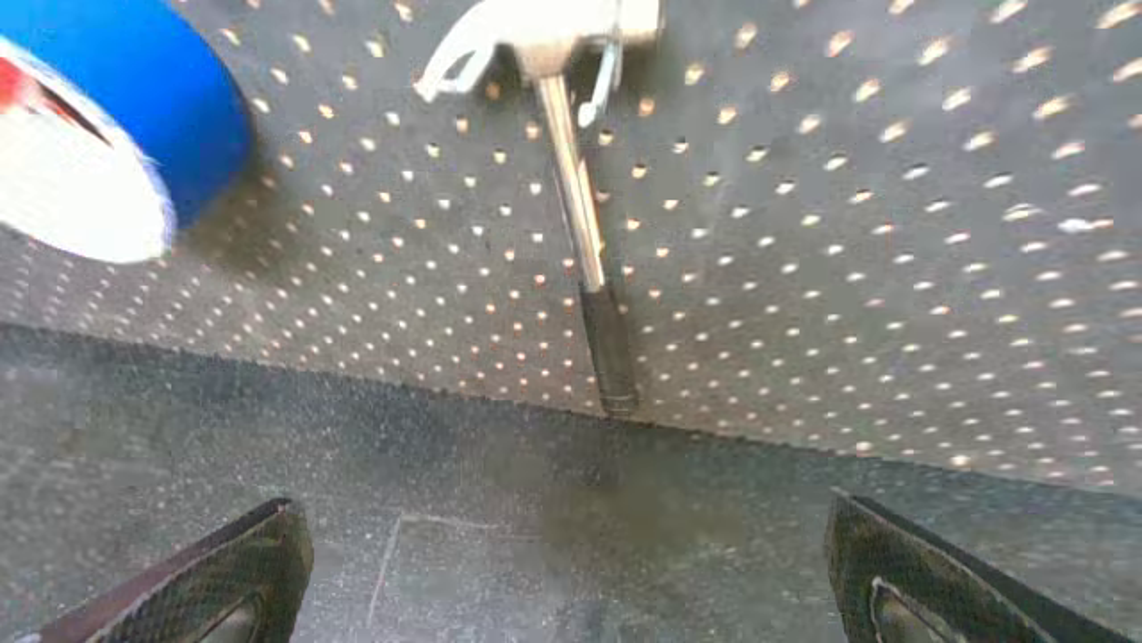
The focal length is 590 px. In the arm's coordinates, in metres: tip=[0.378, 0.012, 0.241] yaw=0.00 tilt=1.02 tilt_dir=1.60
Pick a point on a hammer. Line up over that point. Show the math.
Hammer: at (575, 170)
Going straight down, the gripper lands at: (585, 613)
Gap right in the picture ~ -0.002 m
Gap up in the picture ~ 0.128 m
Picture right, in the arm's axes = (cos(yaw), sin(yaw)) = (cos(0.00), sin(0.00)) = (1.000, 0.000)
Picture up, in the arm's axes = (-sin(yaw), cos(yaw)) = (0.000, 1.000)
Move = gap right * picture right + gap up * picture up = -0.002 * (1.000, 0.000) + 0.128 * (0.000, 1.000) = (-0.002, 0.128) m
New position = tip + move = (0.378, 0.012) + (-0.002, 0.128) = (0.376, 0.140) m
Distance to move = sqrt((-0.002)**2 + 0.128**2) = 0.128 m
Already lined up (within 0.02 m)? 0.128 >= 0.02, so no
